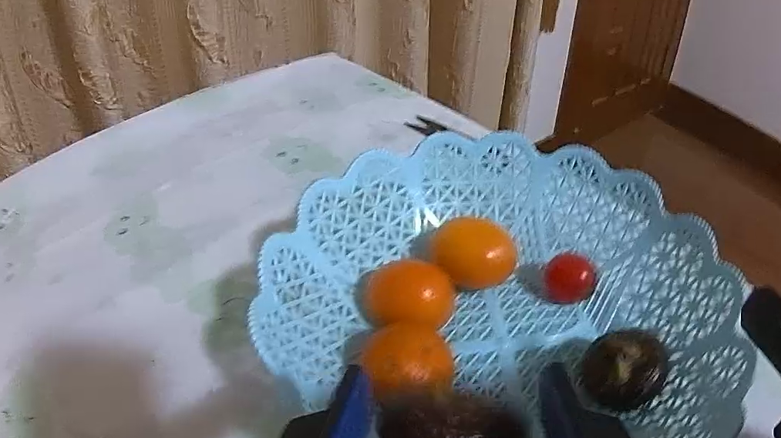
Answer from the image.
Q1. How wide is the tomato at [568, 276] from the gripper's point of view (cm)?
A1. About 2.8 centimetres across.

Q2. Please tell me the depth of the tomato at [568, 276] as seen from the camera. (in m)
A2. Looks like 0.234 metres.

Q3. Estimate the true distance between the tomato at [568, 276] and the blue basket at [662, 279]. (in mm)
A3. Just about 51 millimetres.

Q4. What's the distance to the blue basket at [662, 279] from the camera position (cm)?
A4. Estimated at 22.9 centimetres.

